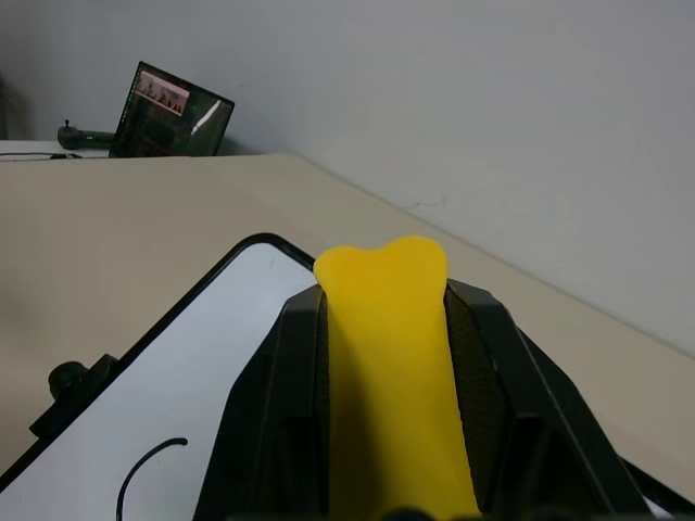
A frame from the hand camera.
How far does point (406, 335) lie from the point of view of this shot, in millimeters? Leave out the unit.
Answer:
90
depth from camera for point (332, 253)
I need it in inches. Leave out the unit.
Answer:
3.9
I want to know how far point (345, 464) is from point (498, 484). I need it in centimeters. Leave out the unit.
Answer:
2.9
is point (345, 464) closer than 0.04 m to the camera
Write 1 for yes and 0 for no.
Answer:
0
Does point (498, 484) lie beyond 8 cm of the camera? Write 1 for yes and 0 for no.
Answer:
0
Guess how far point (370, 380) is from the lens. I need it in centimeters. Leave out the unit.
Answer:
8.8
